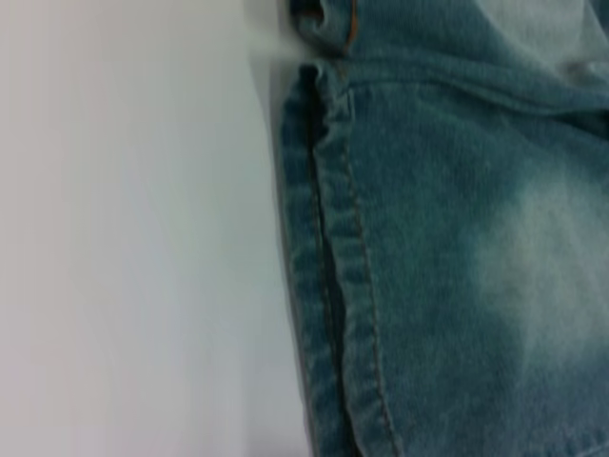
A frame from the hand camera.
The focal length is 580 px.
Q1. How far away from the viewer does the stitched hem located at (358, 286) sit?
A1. It's 0.212 metres away.

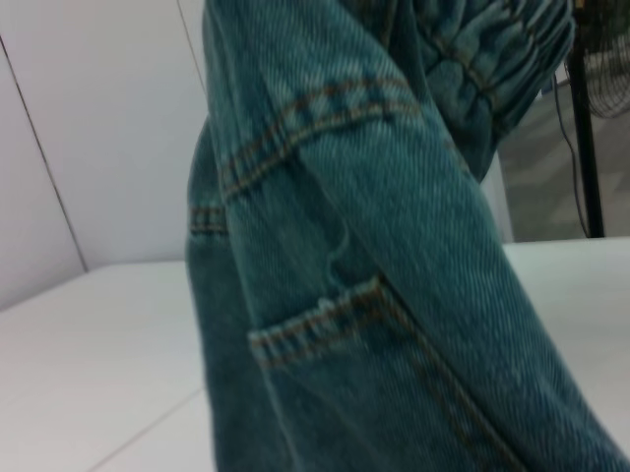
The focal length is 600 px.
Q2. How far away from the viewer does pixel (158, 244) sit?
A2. It's 0.980 metres away.

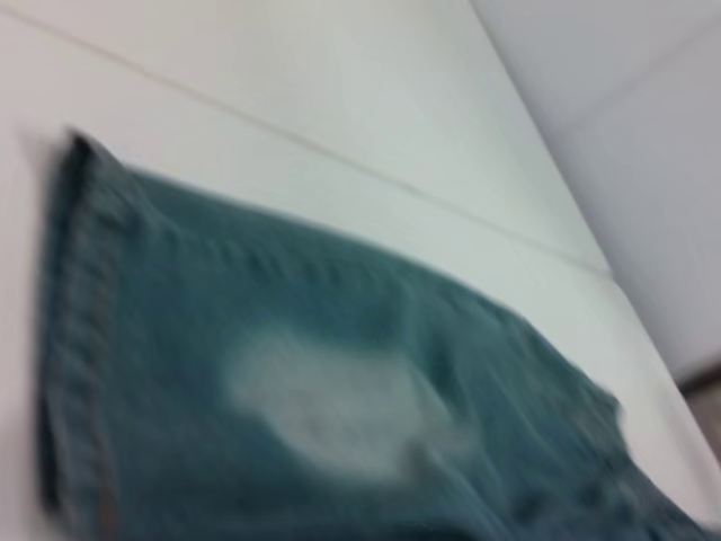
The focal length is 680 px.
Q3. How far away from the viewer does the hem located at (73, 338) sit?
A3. It's 0.267 metres away.

